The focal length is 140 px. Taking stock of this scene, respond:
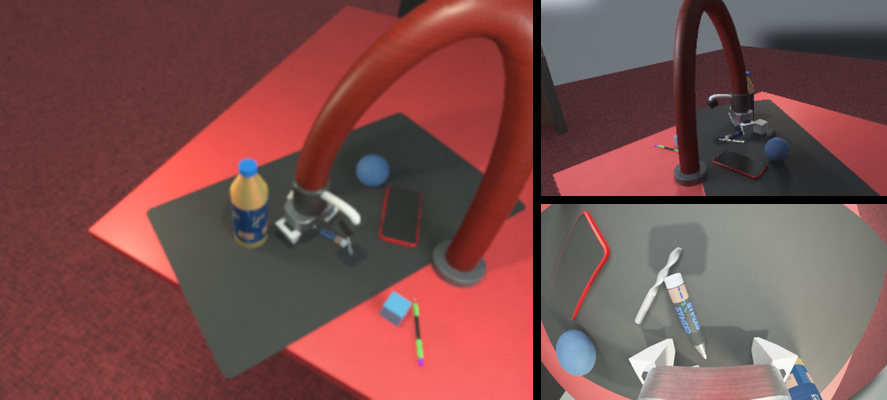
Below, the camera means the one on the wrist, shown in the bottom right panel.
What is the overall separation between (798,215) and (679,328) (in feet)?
0.500

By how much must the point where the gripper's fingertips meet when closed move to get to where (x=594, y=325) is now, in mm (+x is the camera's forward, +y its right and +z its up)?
(7, -161, 10)

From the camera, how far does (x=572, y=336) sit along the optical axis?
0.365 ft

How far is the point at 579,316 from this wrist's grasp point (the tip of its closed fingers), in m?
0.192

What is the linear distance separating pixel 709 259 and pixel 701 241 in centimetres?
1.6

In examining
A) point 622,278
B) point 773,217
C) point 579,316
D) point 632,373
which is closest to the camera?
point 773,217

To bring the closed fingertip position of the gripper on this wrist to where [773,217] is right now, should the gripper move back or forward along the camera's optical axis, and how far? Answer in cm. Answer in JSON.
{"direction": "back", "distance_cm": 4.1}

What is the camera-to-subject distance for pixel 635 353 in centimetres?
15.3

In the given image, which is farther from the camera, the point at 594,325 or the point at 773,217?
the point at 594,325

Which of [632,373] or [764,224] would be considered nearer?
[764,224]

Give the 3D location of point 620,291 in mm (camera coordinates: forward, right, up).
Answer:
(120, -94, 11)

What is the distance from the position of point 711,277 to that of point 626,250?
8.3cm

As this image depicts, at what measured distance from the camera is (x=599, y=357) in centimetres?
16.6

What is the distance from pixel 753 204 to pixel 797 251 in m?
0.054

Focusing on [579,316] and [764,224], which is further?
[579,316]

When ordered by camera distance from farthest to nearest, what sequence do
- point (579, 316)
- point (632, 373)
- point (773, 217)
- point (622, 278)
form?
1. point (632, 373)
2. point (579, 316)
3. point (622, 278)
4. point (773, 217)

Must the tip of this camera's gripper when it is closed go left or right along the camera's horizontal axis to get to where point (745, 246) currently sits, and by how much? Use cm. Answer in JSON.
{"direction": "right", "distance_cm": 2.6}

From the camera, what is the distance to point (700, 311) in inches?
4.97

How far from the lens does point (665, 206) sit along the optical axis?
9.1 cm

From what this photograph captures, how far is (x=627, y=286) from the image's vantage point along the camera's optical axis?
11.8 centimetres

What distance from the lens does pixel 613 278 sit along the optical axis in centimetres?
11.5

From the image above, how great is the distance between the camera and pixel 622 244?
0.102 metres

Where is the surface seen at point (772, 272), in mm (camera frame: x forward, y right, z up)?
(110, 49, 25)

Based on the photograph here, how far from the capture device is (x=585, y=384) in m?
0.237

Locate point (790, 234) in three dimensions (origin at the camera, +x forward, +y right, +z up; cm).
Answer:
(9.7, 6.4, 5.7)

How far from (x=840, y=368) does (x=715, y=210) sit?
0.324 meters
